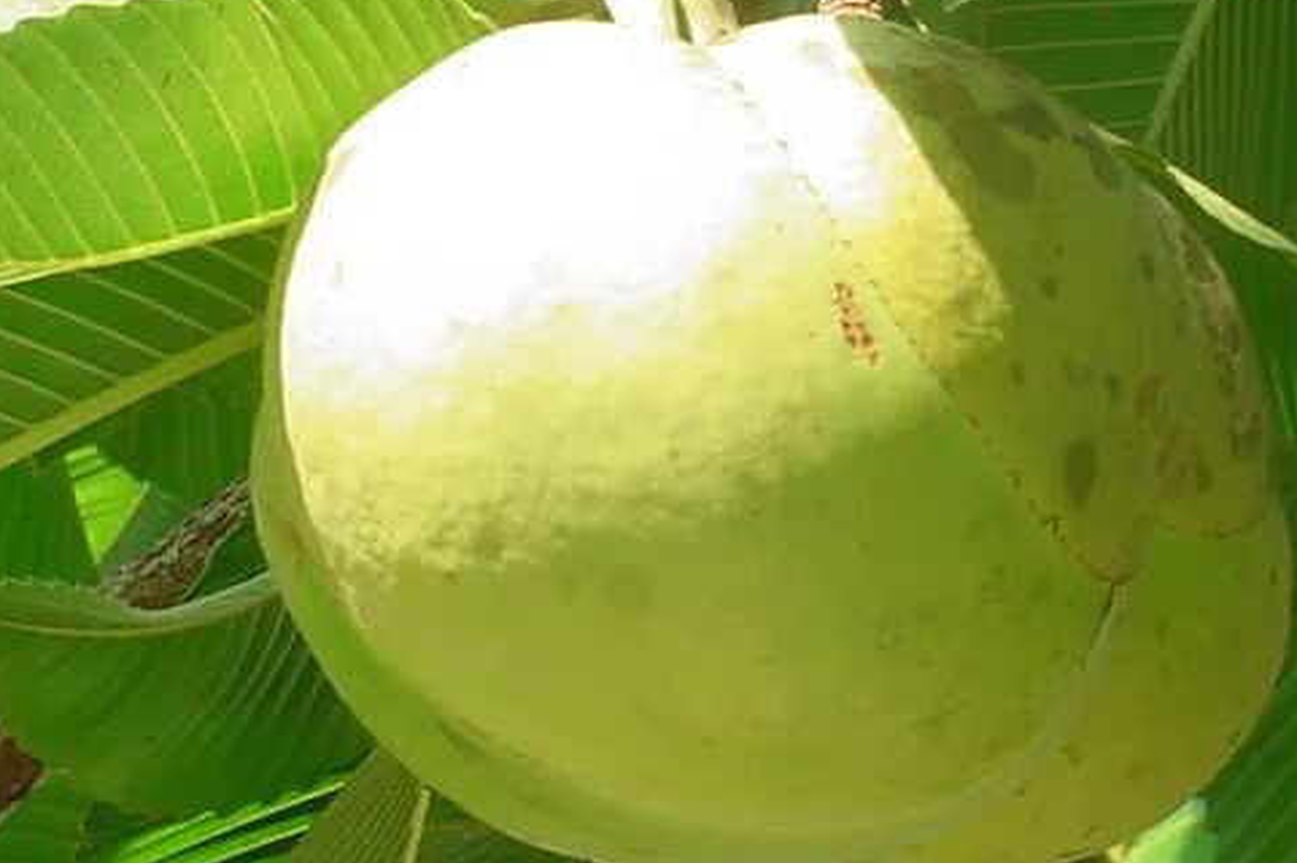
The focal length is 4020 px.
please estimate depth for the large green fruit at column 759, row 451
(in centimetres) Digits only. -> 42.0
